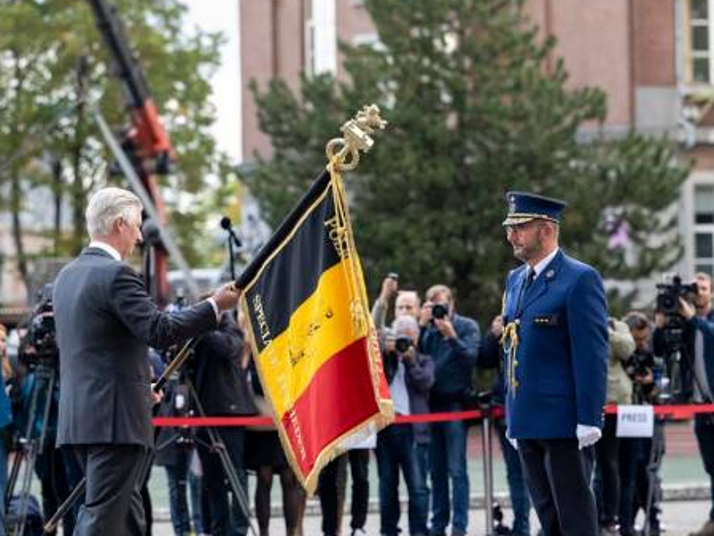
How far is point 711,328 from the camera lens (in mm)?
22135

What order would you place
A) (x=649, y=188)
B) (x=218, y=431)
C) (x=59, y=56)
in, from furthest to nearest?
1. (x=59, y=56)
2. (x=649, y=188)
3. (x=218, y=431)

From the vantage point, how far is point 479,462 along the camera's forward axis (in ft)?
125

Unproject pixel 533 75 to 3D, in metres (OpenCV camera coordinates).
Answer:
(2.81, -3.07, 44.77)

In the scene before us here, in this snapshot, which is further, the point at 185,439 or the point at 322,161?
the point at 322,161

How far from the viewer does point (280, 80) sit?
4666 centimetres

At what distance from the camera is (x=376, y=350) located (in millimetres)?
14262

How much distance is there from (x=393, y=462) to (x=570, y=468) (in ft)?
29.8

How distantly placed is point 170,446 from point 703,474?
13.6m

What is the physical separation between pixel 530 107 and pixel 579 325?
31.6 meters

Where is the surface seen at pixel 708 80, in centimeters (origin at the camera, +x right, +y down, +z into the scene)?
(673, -359, 5386)

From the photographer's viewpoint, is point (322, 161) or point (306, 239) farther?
point (322, 161)

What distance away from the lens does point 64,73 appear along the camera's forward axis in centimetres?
6834

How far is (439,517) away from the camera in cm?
2244

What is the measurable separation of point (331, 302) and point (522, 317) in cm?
109

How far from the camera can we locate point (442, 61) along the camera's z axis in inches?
1771

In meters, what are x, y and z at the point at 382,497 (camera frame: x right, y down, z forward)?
(0.20, 1.84, 22.51)

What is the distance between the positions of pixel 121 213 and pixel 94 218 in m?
0.13

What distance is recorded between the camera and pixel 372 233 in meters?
44.6

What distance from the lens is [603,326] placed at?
13457 millimetres

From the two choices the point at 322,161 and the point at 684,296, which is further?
the point at 322,161

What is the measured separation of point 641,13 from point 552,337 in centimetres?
3992

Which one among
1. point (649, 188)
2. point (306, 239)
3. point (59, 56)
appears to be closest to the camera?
point (306, 239)
